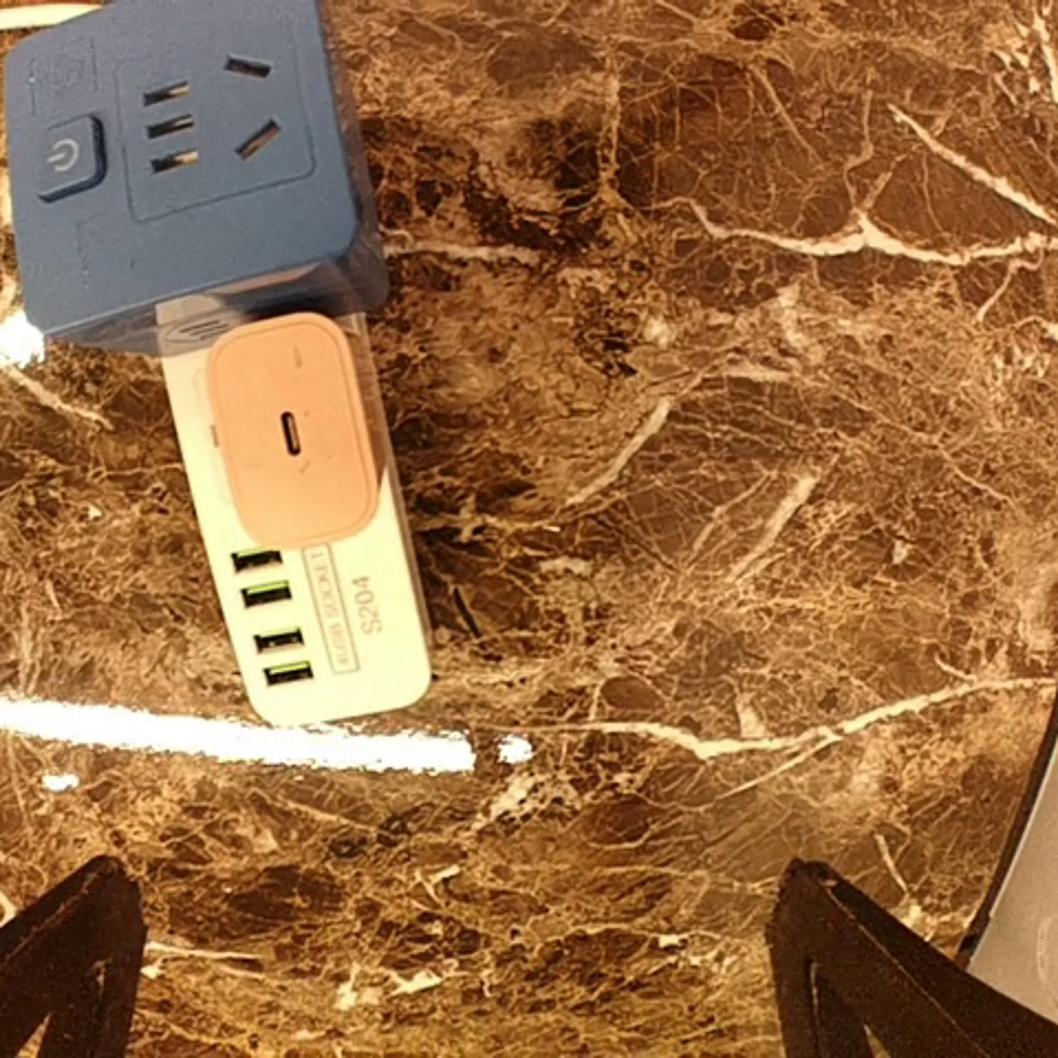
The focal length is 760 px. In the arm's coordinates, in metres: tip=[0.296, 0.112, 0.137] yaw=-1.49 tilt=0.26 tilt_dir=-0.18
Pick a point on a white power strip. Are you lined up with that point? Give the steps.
White power strip: at (329, 627)
Spot straight below the gripper: (435, 660)
Offset right in the picture ≈ -0.026 m
Offset up in the picture ≈ 0.010 m
Picture right, in the arm's axes = (cos(yaw), sin(yaw)) = (cos(-1.49), sin(-1.49)) = (0.081, -0.997)
Picture up, in the arm's axes = (-sin(yaw), cos(yaw)) = (0.997, 0.081)
Move = offset right · picture right + offset up · picture up = -0.026 · (0.081, -0.997) + 0.010 · (0.997, 0.081) = (0.008, 0.027) m
New position = tip + move = (0.296, 0.112) + (0.008, 0.027) = (0.304, 0.139) m
Distance to move = √(0.008² + 0.027²) = 0.028 m
Lined up (within 0.02 m)? 0.028 ≥ 0.02, so no
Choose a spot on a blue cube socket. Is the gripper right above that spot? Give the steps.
Blue cube socket: at (192, 186)
Spot straight below the gripper: (435, 660)
Offset right in the picture ≈ -0.039 m
Offset up in the picture ≈ 0.102 m
Picture right, in the arm's axes = (cos(yaw), sin(yaw)) = (cos(-1.49), sin(-1.49)) = (0.081, -0.997)
Picture up, in the arm's axes = (-sin(yaw), cos(yaw)) = (0.997, 0.081)
Move = offset right · picture right + offset up · picture up = -0.039 · (0.081, -0.997) + 0.102 · (0.997, 0.081) = (0.099, 0.047) m
New position = tip + move = (0.296, 0.112) + (0.099, 0.047) = (0.395, 0.159) m
Distance to move = √(0.099² + 0.047²) = 0.110 m
Lined up (within 0.02 m)? 0.110 ≥ 0.02, so no
